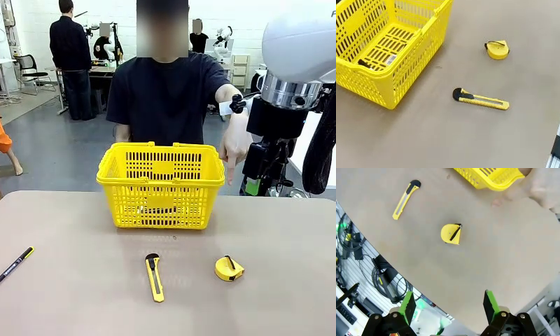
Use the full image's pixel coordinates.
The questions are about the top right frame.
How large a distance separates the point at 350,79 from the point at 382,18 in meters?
0.278

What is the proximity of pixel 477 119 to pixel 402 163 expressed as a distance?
210mm

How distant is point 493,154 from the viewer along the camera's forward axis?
616mm

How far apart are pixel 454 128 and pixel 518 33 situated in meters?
0.399

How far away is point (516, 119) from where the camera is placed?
673 millimetres

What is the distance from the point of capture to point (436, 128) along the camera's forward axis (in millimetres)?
654

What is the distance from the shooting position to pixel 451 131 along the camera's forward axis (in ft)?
2.131

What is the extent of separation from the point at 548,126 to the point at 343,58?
566 millimetres

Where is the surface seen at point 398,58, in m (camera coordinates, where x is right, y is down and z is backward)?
(-0.095, -0.049, -0.536)

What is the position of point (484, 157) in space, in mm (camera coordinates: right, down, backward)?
(82, 165, -612)

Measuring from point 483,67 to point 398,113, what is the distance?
26.8 cm

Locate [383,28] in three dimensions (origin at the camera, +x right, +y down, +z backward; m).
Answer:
(-0.198, -0.172, -0.835)

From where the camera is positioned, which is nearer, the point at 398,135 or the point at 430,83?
the point at 398,135

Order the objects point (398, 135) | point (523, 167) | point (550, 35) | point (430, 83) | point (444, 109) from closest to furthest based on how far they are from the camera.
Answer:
point (523, 167)
point (398, 135)
point (444, 109)
point (430, 83)
point (550, 35)

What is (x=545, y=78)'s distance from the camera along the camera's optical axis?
0.756m

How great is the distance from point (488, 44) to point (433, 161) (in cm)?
37.3

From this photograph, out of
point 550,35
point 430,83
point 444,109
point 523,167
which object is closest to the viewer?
point 523,167

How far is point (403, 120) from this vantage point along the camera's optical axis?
0.664 meters

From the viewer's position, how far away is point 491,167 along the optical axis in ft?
1.959

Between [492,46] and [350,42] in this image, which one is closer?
[350,42]

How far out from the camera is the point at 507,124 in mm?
665

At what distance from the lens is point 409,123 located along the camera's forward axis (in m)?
0.660

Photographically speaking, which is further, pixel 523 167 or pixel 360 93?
pixel 360 93
